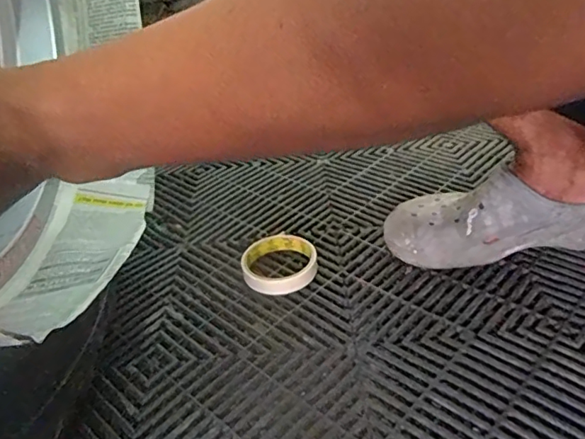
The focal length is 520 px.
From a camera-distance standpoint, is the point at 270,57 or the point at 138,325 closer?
the point at 270,57

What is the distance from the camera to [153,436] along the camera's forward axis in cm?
45.1

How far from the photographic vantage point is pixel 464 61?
149 millimetres

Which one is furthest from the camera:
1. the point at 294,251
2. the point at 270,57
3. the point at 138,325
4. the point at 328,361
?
the point at 294,251

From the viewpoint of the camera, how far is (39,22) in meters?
0.513

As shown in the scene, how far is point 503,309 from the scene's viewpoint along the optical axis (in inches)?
21.20

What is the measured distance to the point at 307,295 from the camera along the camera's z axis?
585 millimetres

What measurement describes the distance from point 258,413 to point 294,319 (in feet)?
0.389

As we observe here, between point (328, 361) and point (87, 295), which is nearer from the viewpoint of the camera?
point (87, 295)

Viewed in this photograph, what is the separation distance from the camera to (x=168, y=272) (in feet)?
2.116

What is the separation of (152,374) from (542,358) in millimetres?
368

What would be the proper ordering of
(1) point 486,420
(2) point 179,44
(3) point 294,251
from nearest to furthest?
(2) point 179,44
(1) point 486,420
(3) point 294,251

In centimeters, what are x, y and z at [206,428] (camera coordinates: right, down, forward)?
(-7.4, 18.1, 45.2)

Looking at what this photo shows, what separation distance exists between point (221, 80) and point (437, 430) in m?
0.362

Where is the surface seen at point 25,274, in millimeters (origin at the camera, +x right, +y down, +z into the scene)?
(-205, 42, 402)

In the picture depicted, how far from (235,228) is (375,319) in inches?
10.04

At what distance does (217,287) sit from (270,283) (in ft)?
0.220

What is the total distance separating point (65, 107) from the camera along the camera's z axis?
221mm

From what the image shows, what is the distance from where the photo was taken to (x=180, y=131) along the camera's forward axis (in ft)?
0.688

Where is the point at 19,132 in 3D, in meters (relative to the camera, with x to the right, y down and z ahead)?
(-0.124, -0.040, 0.237)

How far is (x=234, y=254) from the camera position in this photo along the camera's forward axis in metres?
0.664

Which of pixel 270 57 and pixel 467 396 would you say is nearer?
pixel 270 57

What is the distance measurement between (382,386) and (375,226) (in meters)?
0.250
